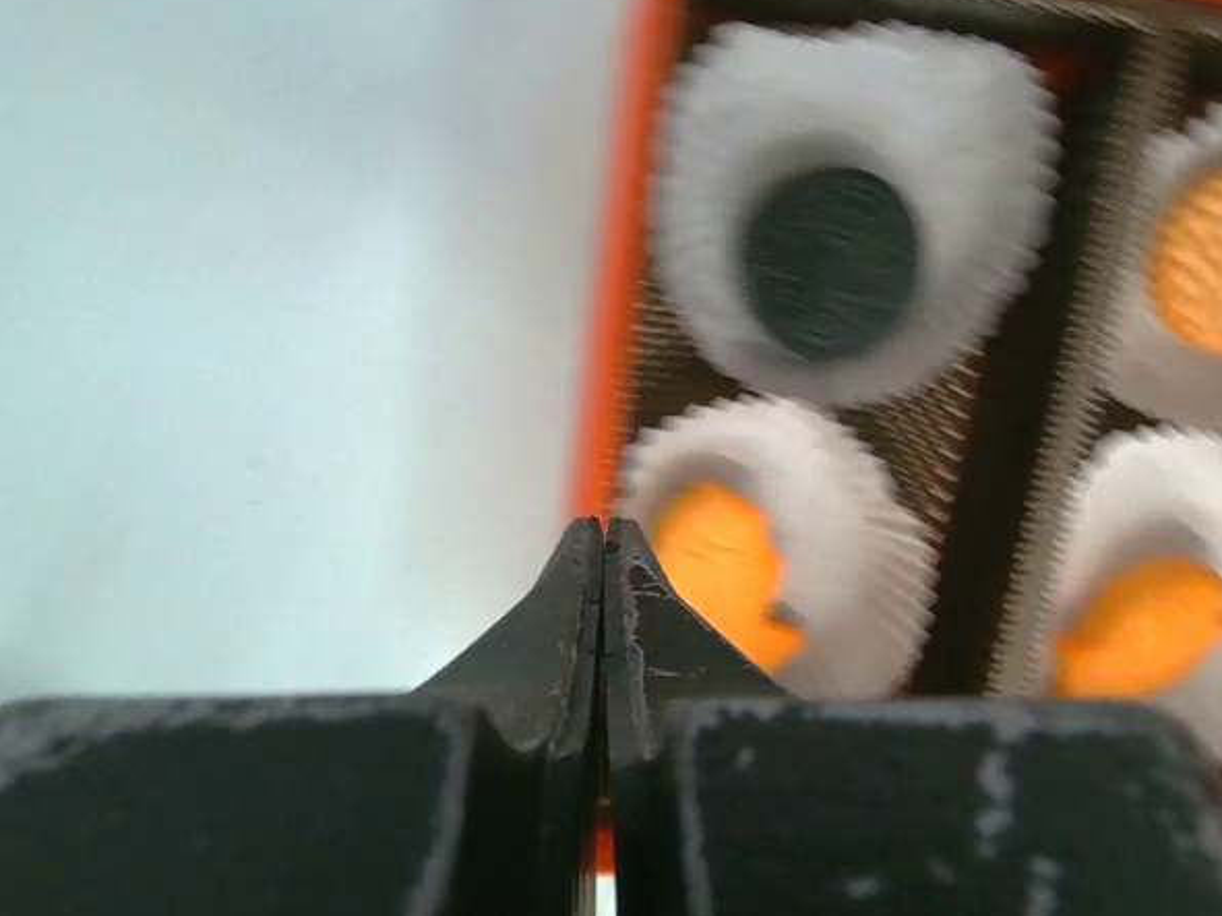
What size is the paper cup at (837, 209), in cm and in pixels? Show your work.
Real span ≈ 9.1 cm
Opposite edges: (657, 182), (1039, 241)
Span in the image = √((1039 - 657)² + (241 - 182)²) = 387 px
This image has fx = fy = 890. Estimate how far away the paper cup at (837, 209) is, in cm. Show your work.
Depth = focal length · real span / span in the image = 890 · 9.1 / 387 = 20.9 cm
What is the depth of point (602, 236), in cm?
22.3
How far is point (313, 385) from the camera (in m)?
0.23
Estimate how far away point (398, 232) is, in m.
0.22
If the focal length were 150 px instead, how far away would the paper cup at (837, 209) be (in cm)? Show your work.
Depth = focal length · real span / span in the image = 150 · 9.1 / 387 = 3.5 cm
